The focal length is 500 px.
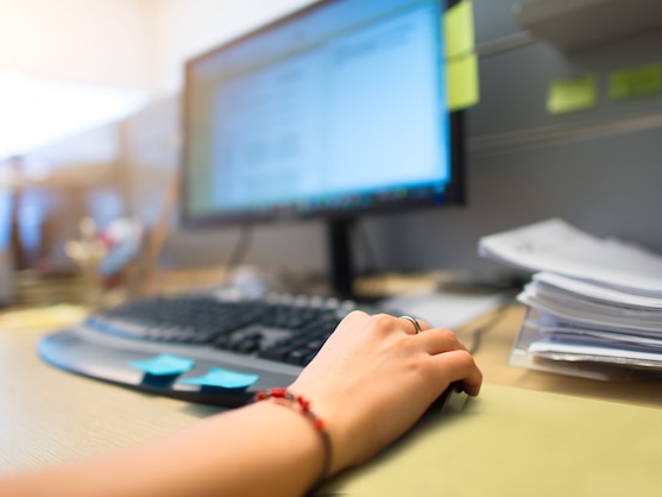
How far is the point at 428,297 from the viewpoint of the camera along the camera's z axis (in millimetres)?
786

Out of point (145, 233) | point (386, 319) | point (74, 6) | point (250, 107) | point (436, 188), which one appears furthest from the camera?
point (74, 6)

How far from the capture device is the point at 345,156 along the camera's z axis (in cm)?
80

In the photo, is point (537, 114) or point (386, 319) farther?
point (537, 114)

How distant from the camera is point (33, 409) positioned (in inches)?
17.4

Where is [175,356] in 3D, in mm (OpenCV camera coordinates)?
(-163, 113, 522)

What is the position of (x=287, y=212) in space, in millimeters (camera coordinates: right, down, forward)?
(-78, -64, 883)

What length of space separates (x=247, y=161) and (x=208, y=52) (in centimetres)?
27

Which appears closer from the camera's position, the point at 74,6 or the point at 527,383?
the point at 527,383

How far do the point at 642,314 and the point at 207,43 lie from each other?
207cm

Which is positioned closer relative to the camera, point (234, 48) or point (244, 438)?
point (244, 438)

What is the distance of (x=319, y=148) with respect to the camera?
0.84 metres

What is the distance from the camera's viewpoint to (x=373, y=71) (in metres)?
0.77

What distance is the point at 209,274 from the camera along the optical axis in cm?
131

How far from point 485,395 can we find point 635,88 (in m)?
0.56

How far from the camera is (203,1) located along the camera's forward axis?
212cm

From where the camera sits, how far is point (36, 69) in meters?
2.09

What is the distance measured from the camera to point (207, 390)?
0.42 m

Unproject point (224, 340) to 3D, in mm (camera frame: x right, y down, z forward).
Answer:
(-111, 95, 517)

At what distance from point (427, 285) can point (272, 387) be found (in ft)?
1.83

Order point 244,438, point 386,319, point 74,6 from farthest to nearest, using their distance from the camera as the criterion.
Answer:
1. point 74,6
2. point 386,319
3. point 244,438

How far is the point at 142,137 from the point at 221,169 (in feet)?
2.08

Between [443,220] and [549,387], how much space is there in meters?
0.54
